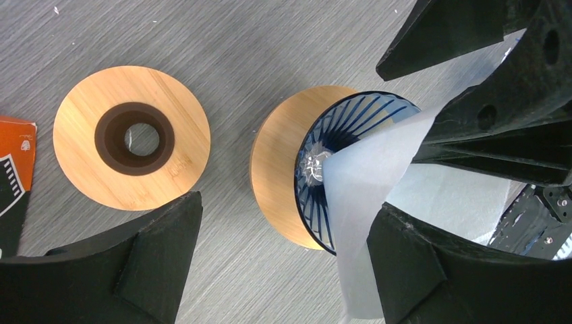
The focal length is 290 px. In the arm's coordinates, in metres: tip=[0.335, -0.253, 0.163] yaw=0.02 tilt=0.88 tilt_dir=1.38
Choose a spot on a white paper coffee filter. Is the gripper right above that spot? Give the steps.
White paper coffee filter: pixel (374, 196)
Spot straight below the gripper: (263, 188)
Gap right in the picture ~ 0.030 m
Gap up in the picture ~ 0.004 m
Picture right, in the arm's axes = (cos(yaw), sin(yaw)) = (cos(0.02), sin(0.02)) = (1.000, 0.020)
Picture up, in the arm's axes = (-sin(yaw), cos(yaw)) = (-0.020, 1.000)
Move = gap right * picture right + gap up * picture up = 0.030 * (1.000, 0.020) + 0.004 * (-0.020, 1.000) = (0.030, 0.005) m
New position = tip + move = (0.335, -0.253) + (0.030, 0.005) = (0.365, -0.248) m
Length of the move = sqrt(0.030**2 + 0.005**2) = 0.030 m
Lined up (within 0.02 m)? 0.030 >= 0.02, so no
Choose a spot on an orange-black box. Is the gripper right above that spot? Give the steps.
Orange-black box: pixel (13, 169)
Spot straight below the gripper: (263, 188)
Gap right in the picture ~ -0.180 m
Gap up in the picture ~ 0.013 m
Picture right, in the arm's axes = (cos(yaw), sin(yaw)) = (cos(0.02), sin(0.02)) = (1.000, 0.020)
Picture up, in the arm's axes = (-sin(yaw), cos(yaw)) = (-0.020, 1.000)
Move = gap right * picture right + gap up * picture up = -0.180 * (1.000, 0.020) + 0.013 * (-0.020, 1.000) = (-0.180, 0.009) m
New position = tip + move = (0.335, -0.253) + (-0.180, 0.009) = (0.155, -0.244) m
Length of the move = sqrt((-0.180)**2 + 0.009**2) = 0.180 m
Lined up (within 0.02 m)? 0.180 >= 0.02, so no
